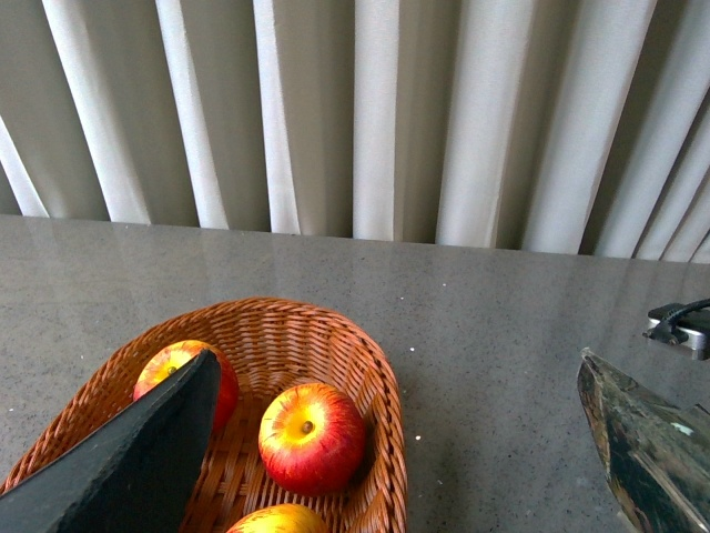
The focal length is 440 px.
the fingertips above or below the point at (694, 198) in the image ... Below
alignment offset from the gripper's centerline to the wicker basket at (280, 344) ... Left 78 mm, down 195 mm
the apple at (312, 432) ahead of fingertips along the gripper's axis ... 114 mm
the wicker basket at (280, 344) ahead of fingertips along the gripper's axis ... 246 mm
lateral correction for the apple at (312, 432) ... Left 35 mm
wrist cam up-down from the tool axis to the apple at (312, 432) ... Down 158 mm
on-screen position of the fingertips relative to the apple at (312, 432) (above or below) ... Above
